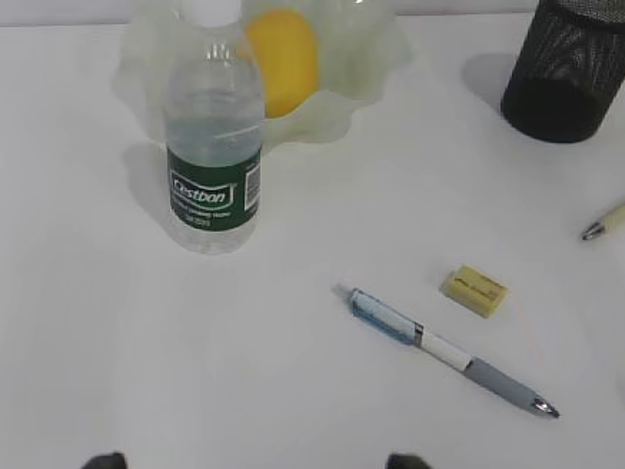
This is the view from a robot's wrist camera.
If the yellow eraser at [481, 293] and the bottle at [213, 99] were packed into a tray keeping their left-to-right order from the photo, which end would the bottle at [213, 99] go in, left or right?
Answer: left
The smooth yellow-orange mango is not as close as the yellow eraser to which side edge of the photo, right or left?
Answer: right
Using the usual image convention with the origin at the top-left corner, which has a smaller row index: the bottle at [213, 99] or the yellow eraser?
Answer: the bottle
